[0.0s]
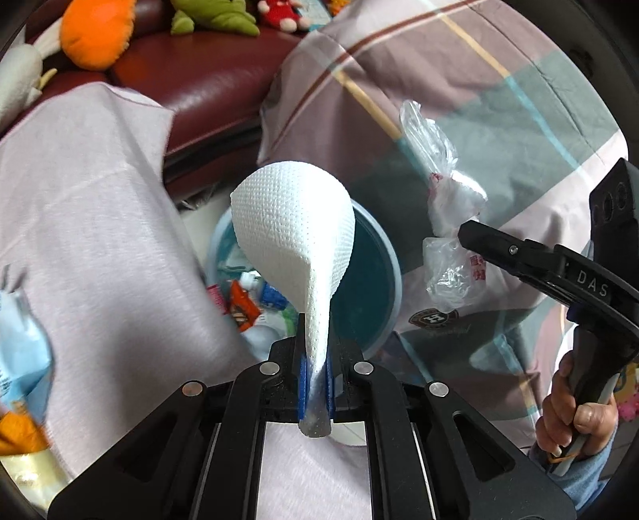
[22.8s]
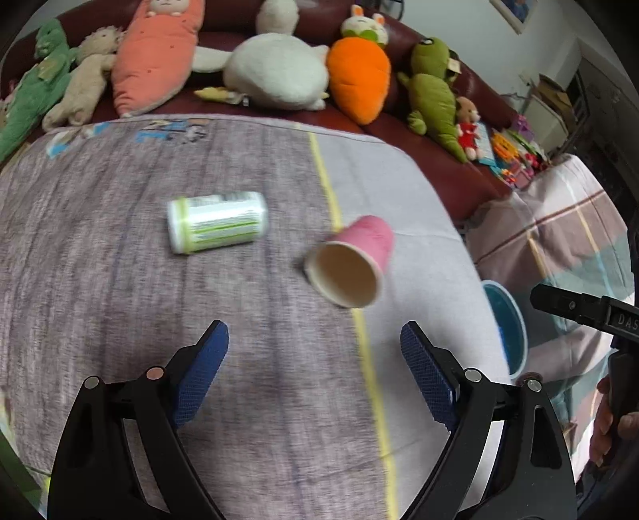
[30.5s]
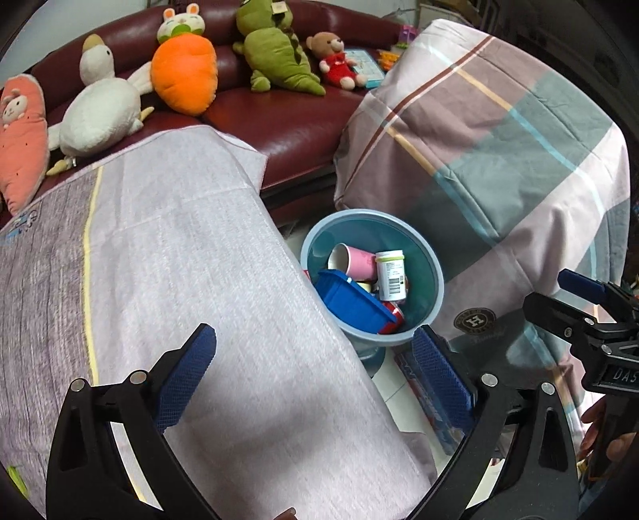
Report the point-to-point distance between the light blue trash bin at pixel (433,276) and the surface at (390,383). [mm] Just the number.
456

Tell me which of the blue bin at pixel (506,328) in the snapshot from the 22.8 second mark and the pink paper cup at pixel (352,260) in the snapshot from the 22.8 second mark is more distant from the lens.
blue bin

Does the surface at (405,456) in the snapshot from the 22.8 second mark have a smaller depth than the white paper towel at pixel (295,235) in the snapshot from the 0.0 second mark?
no

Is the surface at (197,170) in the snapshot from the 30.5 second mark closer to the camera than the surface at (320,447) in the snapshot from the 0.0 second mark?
no

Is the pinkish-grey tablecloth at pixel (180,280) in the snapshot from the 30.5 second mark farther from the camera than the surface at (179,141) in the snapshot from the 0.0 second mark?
no

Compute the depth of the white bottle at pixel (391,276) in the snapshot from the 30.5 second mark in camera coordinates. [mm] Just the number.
418

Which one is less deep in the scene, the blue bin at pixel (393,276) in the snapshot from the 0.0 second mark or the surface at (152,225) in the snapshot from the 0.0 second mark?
surface at (152,225) in the snapshot from the 0.0 second mark

